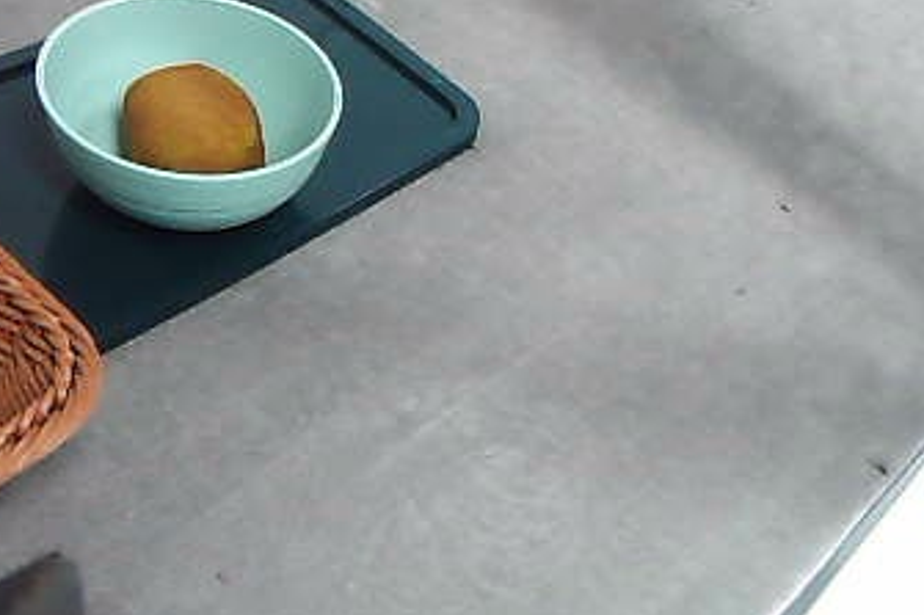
Work out how far the orange-brown fruit at column 194, row 122 is from the camera's viewpoint.
=> 20.3 inches
How wide should I open the fingers to get around the orange-brown fruit at column 194, row 122?
=> 2.2 inches
Determine the distance from the orange-brown fruit at column 194, row 122 to the bowl at column 241, row 202.
=> 1.7 inches
Given the plate at column 390, row 117 and the bowl at column 241, row 202, return the one closer to the camera.
=> the bowl
